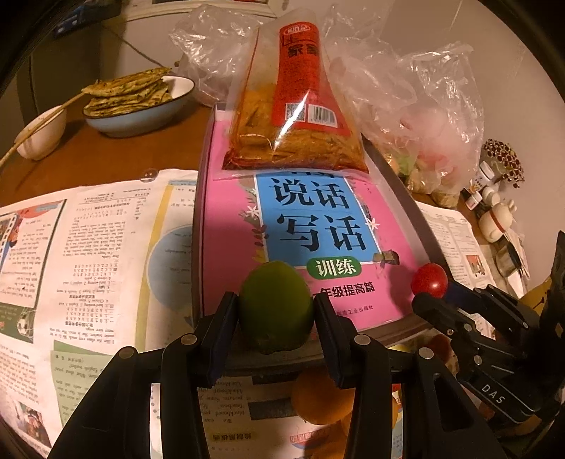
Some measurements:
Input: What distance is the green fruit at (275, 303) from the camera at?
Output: 10.6 cm.
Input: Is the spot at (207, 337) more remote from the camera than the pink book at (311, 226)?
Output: No.
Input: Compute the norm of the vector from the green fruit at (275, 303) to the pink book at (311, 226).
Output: 10.3 cm.
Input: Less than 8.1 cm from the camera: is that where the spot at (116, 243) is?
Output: No.
